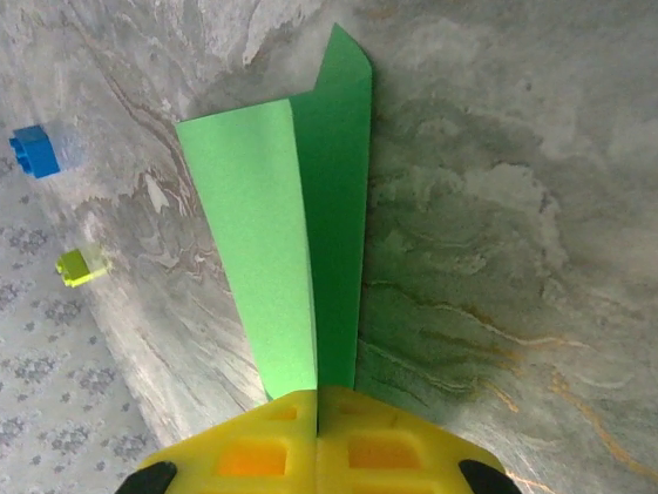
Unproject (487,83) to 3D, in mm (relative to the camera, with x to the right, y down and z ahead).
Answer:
(22, -23, 64)

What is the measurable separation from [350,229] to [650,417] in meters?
0.06

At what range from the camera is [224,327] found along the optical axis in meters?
0.20

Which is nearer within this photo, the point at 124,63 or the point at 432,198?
the point at 432,198

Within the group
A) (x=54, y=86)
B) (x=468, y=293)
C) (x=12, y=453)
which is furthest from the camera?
(x=12, y=453)

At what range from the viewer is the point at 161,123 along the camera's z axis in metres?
0.16

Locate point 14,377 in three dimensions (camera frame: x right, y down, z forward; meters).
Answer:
(-0.430, 0.178, 0.609)

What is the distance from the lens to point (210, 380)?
25.9 centimetres

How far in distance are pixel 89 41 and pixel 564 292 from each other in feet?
0.66

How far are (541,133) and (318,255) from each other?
1.83 inches

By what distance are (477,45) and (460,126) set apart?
0.039 feet

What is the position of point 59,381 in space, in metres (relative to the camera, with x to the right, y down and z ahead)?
(-0.385, 0.193, 0.638)

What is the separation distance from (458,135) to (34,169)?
38.4 centimetres

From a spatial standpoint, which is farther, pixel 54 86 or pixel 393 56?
pixel 54 86

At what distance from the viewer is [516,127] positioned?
64 mm

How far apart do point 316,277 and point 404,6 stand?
52 millimetres

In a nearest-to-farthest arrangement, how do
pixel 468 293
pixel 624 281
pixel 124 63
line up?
pixel 624 281, pixel 468 293, pixel 124 63

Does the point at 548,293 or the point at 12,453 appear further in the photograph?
the point at 12,453

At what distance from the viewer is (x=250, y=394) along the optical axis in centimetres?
21.0

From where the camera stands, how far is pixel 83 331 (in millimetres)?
665

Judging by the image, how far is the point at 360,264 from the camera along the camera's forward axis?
9.9 centimetres

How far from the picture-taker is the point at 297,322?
13.4 centimetres

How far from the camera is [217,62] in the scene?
4.56 inches
